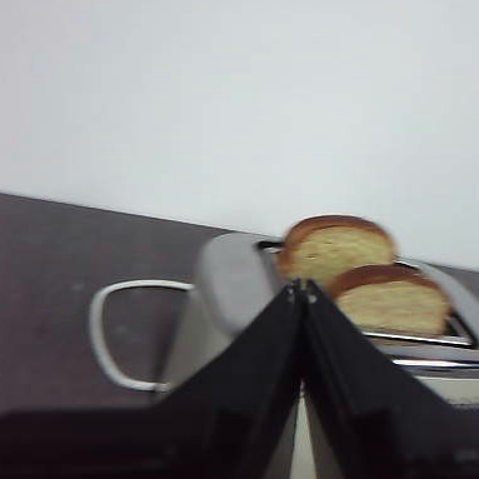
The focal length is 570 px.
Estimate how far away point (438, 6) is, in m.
0.821
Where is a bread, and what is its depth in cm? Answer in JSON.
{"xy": [325, 245], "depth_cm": 45.6}
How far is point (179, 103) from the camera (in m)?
0.789
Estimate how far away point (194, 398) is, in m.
0.081
